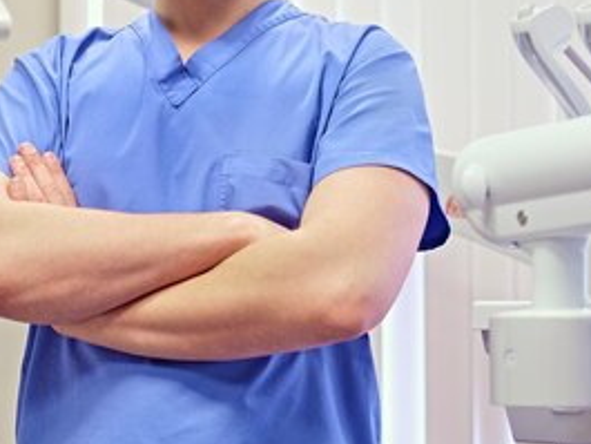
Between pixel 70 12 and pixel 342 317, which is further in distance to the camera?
pixel 70 12

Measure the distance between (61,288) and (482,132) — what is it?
1846 mm

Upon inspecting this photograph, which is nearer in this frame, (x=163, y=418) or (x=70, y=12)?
(x=163, y=418)

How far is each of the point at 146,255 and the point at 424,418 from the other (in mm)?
1835

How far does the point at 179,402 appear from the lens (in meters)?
1.41

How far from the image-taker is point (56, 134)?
62.8 inches

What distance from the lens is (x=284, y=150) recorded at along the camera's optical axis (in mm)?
1492

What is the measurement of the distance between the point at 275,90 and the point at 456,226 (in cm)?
147

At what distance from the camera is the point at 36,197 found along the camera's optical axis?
1.52 m

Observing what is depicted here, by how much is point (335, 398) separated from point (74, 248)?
0.24 meters

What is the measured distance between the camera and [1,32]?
10.1 feet

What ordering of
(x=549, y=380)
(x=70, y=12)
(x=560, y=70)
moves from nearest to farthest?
(x=549, y=380)
(x=560, y=70)
(x=70, y=12)

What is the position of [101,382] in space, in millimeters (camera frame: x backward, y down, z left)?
(-1436, 126, 153)

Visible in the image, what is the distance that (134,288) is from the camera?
142cm

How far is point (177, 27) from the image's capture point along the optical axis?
1.58m

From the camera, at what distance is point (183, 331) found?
1400 mm

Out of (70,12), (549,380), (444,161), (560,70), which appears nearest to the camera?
(549,380)

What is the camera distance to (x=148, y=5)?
3037 millimetres

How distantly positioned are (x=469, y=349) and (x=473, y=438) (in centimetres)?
15

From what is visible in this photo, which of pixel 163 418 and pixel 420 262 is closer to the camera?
pixel 163 418

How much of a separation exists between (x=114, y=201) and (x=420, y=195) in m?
0.25

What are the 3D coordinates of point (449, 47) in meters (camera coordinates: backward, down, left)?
(-3.20, -0.31, -0.27)

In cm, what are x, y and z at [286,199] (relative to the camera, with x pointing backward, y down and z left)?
(-148, -2, 1)
